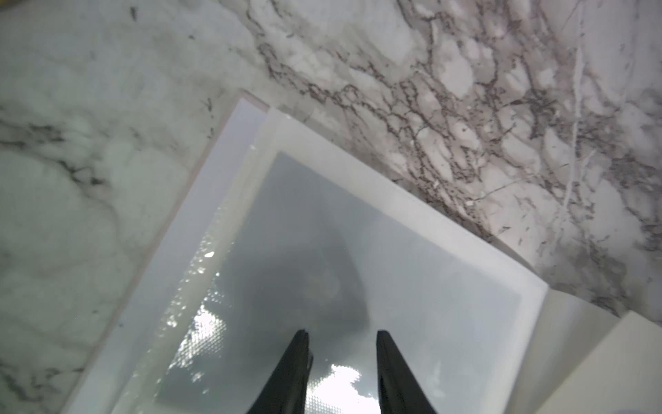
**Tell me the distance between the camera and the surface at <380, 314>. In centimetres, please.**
11.0 cm

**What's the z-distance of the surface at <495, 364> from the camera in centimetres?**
12.9 cm

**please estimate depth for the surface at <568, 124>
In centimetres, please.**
14.6 cm

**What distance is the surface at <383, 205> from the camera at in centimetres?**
11.0 cm

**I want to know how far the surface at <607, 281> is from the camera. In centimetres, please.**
16.0 cm

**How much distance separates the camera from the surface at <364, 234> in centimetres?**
10.8 cm

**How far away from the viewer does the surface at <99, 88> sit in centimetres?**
8.5 cm

